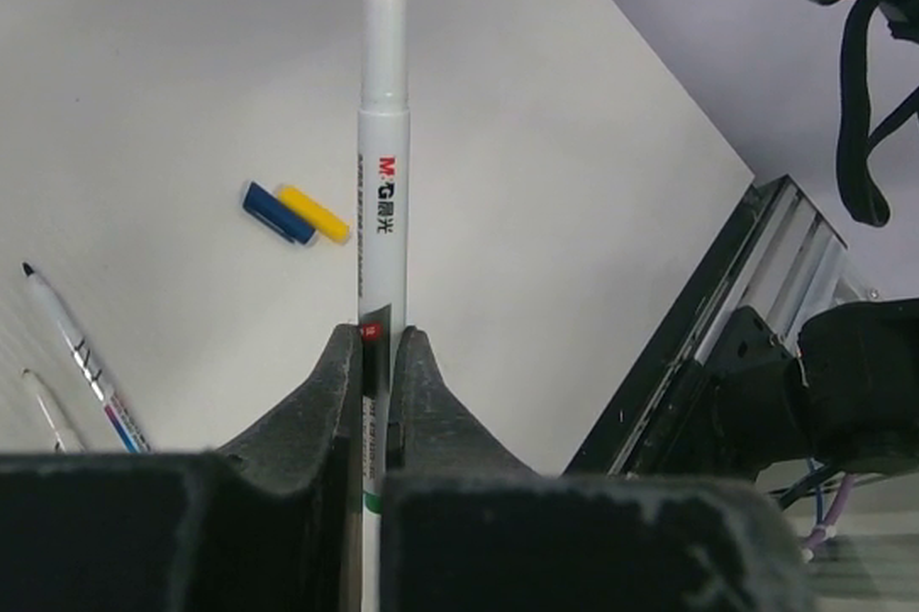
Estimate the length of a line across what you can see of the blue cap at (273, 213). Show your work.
Actual size ≈ 3.9 cm
Endpoints: (246, 193), (307, 239)
Size in pixels = √((307 − 246)² + (239 − 193)²) = 76 px
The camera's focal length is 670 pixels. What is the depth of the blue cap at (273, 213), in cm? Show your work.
Distance = focal length × actual size ÷ size in pixels = 670 × 3.9 ÷ 76 = 34.4 cm
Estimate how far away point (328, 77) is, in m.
0.405
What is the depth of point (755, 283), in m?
0.548
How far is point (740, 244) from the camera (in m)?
0.563
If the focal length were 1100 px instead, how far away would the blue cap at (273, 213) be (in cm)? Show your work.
Distance = focal length × actual size ÷ size in pixels = 1100 × 3.9 ÷ 76 = 56.4 cm
